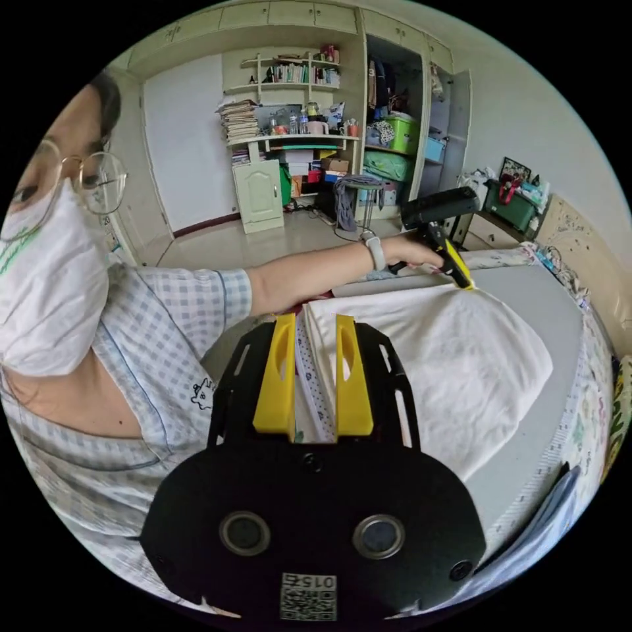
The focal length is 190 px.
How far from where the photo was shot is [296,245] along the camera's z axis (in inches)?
70.65

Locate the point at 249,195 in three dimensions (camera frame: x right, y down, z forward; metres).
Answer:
(-0.695, -1.332, 1.674)

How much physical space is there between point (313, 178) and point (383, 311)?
248.5 centimetres

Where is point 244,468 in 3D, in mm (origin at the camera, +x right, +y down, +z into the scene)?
(-20, 43, 42)

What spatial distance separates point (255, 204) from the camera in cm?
177.8

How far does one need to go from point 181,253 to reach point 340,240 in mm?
1868

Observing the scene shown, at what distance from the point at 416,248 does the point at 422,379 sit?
0.723ft

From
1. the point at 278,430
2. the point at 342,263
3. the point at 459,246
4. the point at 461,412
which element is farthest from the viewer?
the point at 459,246

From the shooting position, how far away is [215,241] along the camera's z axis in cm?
192.4

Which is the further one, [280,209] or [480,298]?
[280,209]

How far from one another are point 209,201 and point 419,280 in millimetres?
2802

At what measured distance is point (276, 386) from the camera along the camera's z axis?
0.073 metres

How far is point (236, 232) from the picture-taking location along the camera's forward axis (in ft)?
6.689

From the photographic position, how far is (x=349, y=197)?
69.58 inches

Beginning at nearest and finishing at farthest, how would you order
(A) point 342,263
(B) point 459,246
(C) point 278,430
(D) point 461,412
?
(C) point 278,430, (D) point 461,412, (A) point 342,263, (B) point 459,246

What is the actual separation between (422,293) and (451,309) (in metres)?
0.069

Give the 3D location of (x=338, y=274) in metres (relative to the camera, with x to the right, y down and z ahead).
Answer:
(0.041, -0.078, 0.314)

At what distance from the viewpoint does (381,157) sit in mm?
1710

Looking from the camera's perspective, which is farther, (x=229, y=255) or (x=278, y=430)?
(x=229, y=255)

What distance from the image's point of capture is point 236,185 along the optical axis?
60.91 inches

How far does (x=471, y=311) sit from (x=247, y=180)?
7.039 feet

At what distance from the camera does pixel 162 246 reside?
1.871 m

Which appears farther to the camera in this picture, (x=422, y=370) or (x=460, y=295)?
(x=460, y=295)
